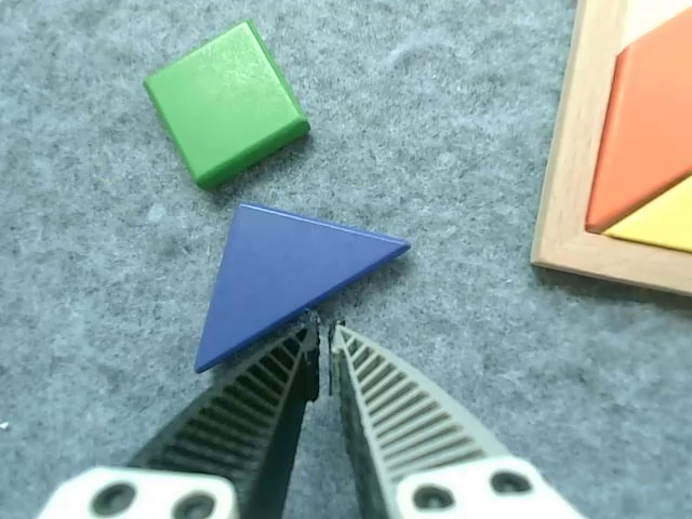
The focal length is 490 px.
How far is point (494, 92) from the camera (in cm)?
13.6
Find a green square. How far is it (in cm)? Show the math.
Location: (229, 108)
Edge pixels: (194, 51), (257, 161)
Size in pixels = √((257 − 194)² + (161 − 51)²) = 127 px
Physical size ≈ 3.6 cm
Depth = focal length × physical size / size in pixels = 490 × 3.6 / 127 = 13.9 cm
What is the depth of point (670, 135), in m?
0.122
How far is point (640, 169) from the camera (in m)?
0.122
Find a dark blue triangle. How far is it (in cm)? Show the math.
Location: (287, 260)
Edge pixels: (241, 205), (303, 310)
Size in pixels = √((303 − 241)² + (310 − 205)²) = 122 px
Physical size ≈ 3.3 cm
Depth = focal length × physical size / size in pixels = 490 × 3.3 / 122 = 13.3 cm
